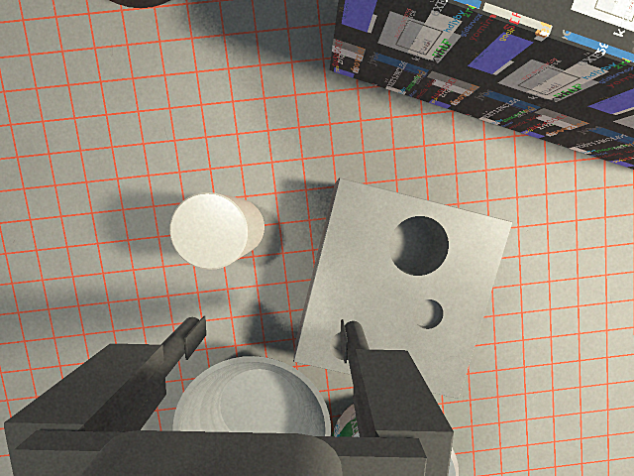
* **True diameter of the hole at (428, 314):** 2 cm
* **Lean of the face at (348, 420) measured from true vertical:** 0 degrees
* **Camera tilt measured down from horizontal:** 85 degrees
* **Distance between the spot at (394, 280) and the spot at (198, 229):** 12 cm
